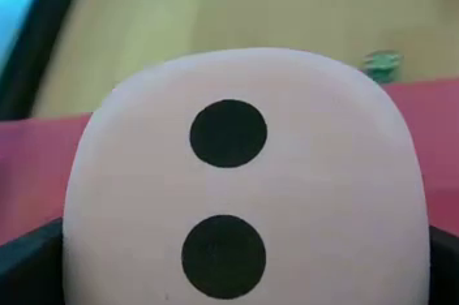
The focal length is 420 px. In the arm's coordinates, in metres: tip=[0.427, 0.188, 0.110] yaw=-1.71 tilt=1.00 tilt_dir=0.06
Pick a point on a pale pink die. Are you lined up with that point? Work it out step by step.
Pale pink die: at (244, 218)
Going straight down, the gripper lands at: (227, 236)
Error right in the image ≈ 0.007 m
Error up in the image ≈ -0.001 m
Image right, in the arm's axes = (cos(yaw), sin(yaw)) = (cos(-1.71), sin(-1.71)) = (-0.139, -0.990)
Image up, in the arm's axes = (-sin(yaw), cos(yaw)) = (0.990, -0.139)
Move = error right * image right + error up * image up = 0.007 * (-0.139, -0.990) + (-0.001) * (0.990, -0.139) = (-0.002, -0.007) m
Target = tip + move = (0.427, 0.188) + (-0.002, -0.007) = (0.425, 0.181) m
Length of the move = sqrt((-0.002)^2 + (-0.007)^2) = 0.007 m
Lined up (within 0.02 m)? 0.007 < 0.02, so yes
